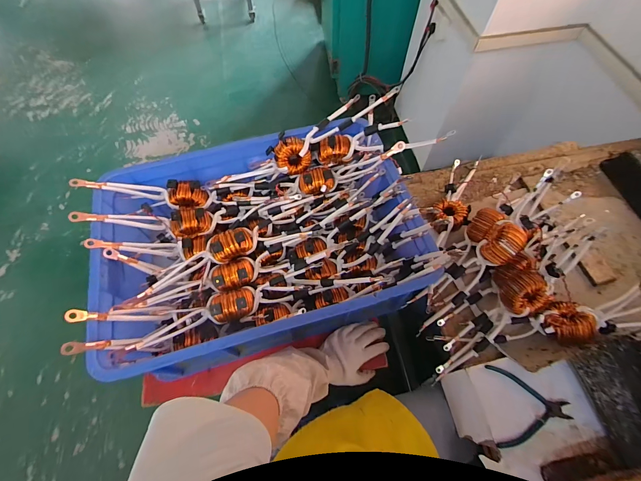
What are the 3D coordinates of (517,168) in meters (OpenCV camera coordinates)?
(0.513, -0.189, 0.777)

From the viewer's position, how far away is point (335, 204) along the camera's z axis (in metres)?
0.707

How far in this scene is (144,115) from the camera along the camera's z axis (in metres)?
1.942

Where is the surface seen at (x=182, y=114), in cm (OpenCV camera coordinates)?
(-90.7, -82.7, 195.8)

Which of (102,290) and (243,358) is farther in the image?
(243,358)

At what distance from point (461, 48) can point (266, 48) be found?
63.78 inches

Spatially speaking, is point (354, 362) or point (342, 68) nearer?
point (354, 362)

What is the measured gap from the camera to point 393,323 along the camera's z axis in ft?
4.008

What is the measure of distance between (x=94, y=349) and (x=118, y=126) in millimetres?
1950

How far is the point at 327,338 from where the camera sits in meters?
0.635

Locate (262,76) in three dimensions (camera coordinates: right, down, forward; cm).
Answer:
(-40.0, -113.0, 205.6)

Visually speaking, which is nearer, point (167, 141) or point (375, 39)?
point (375, 39)

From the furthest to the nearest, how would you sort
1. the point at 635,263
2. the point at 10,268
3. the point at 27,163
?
the point at 27,163, the point at 10,268, the point at 635,263

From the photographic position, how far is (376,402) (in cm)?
55.5

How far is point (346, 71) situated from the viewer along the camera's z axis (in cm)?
172.7

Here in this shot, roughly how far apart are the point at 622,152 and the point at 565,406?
668 millimetres

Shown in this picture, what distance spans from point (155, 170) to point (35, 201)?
162.6cm

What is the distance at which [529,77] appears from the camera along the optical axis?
129.1 centimetres

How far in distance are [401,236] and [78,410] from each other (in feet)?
4.741

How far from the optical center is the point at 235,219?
0.672m

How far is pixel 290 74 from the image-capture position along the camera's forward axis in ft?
6.883

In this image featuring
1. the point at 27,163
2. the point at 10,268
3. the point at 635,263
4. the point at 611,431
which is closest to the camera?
the point at 611,431

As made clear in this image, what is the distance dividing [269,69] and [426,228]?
201.3 cm
